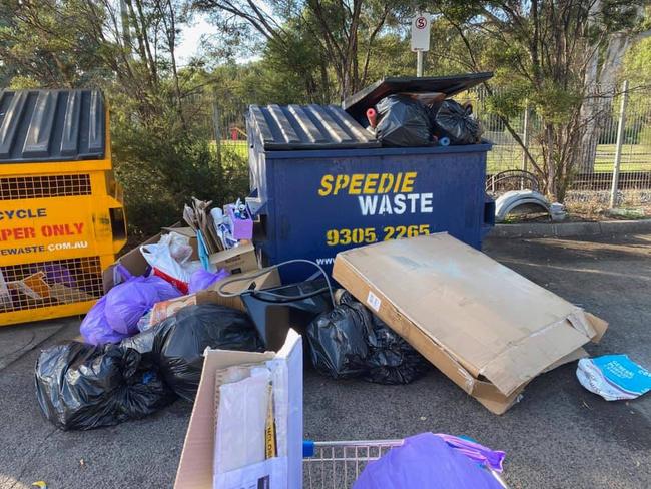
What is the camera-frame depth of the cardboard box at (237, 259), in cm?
344.1
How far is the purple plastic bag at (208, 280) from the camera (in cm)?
337.7
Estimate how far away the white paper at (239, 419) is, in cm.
110.2
